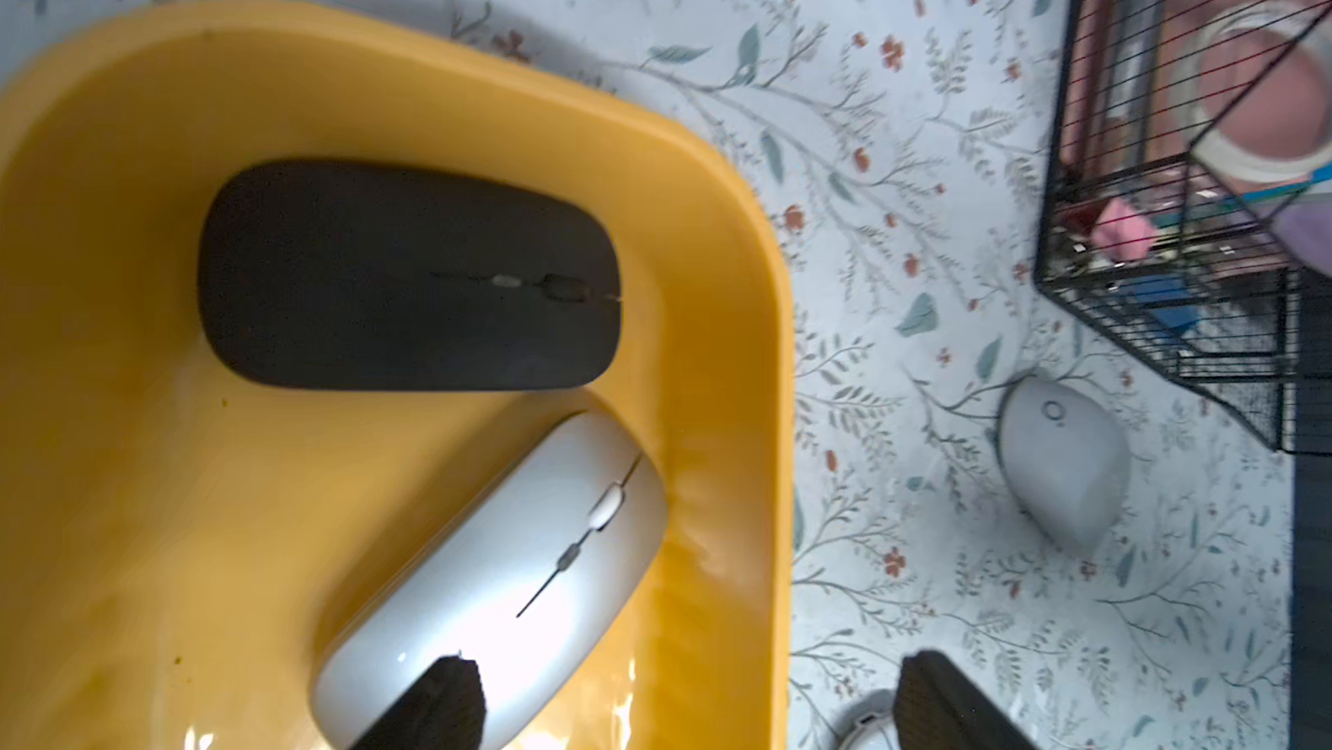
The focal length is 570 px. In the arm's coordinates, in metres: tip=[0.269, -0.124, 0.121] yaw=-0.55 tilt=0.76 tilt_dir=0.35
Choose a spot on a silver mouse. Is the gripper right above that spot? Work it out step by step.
Silver mouse: pixel (504, 580)
Where the gripper would land: (545, 575)
Offset right in the picture ≈ -0.011 m
Offset up in the picture ≈ -0.001 m
Picture right, in the arm's axes = (cos(yaw), sin(yaw)) = (cos(-0.55), sin(-0.55)) = (0.853, -0.523)
Picture up, in the arm's axes = (-sin(yaw), cos(yaw)) = (0.523, 0.853)
Move = offset right × picture right + offset up × picture up = -0.011 × (0.853, -0.523) + (-0.001) × (0.523, 0.853) = (-0.010, 0.005) m
Target = tip + move = (0.269, -0.124) + (-0.010, 0.005) = (0.259, -0.119) m
Length of the move = √((-0.010)² + 0.005²) = 0.011 m
Lined up (within 0.02 m)? 0.011 < 0.02, so yes
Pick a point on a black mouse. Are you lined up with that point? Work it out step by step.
Black mouse: pixel (397, 275)
Where the gripper would land: (545, 575)
Offset right in the picture ≈ -0.040 m
Offset up in the picture ≈ 0.075 m
Picture right, in the arm's axes = (cos(yaw), sin(yaw)) = (cos(-0.55), sin(-0.55)) = (0.853, -0.523)
Picture up, in the arm's axes = (-sin(yaw), cos(yaw)) = (0.523, 0.853)
Move = offset right × picture right + offset up × picture up = -0.040 × (0.853, -0.523) + 0.075 × (0.523, 0.853) = (0.005, 0.085) m
Target = tip + move = (0.269, -0.124) + (0.005, 0.085) = (0.274, -0.039) m
Length of the move = √(0.005² + 0.085²) = 0.085 m
Lined up (within 0.02 m)? 0.085 ≥ 0.02, so no
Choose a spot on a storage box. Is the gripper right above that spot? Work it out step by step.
Storage box: pixel (48, 466)
Where the gripper would land: (545, 575)
Offset right in the picture ≈ -0.098 m
Offset up in the picture ≈ 0.033 m
Picture right, in the arm's axes = (cos(yaw), sin(yaw)) = (cos(-0.55), sin(-0.55)) = (0.853, -0.523)
Picture up, in the arm's axes = (-sin(yaw), cos(yaw)) = (0.523, 0.853)
Move = offset right × picture right + offset up × picture up = -0.098 × (0.853, -0.523) + 0.033 × (0.523, 0.853) = (-0.066, 0.079) m
Target = tip + move = (0.269, -0.124) + (-0.066, 0.079) = (0.203, -0.045) m
Length of the move = √((-0.066)² + 0.079²) = 0.103 m
Lined up (within 0.02 m)? 0.103 ≥ 0.02, so no
